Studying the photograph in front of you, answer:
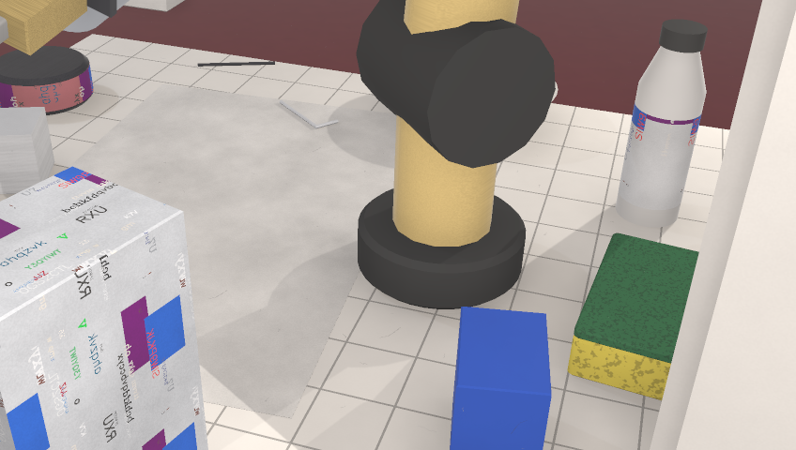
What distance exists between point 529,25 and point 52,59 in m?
2.401

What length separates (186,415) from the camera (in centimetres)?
40.2

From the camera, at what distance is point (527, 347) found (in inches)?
17.81

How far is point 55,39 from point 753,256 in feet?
9.336

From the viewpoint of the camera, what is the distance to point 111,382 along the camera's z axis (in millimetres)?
352

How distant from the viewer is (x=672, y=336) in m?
0.515

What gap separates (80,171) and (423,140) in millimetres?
225

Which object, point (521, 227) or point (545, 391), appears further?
point (521, 227)

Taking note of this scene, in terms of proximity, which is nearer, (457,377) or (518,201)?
(457,377)

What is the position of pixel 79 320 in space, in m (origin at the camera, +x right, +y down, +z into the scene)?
(-0.114, 0.034, 0.327)

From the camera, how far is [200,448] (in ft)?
1.378

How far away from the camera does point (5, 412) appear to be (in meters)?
0.311

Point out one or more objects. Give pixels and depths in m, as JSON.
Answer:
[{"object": "bottle", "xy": [664, 127], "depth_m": 0.637}]

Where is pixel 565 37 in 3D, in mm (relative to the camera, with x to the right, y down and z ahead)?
(540, -604, 2957)

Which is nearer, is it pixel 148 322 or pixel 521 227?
pixel 148 322

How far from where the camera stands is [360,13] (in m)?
3.088

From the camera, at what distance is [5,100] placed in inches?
31.27

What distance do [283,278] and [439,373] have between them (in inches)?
5.30
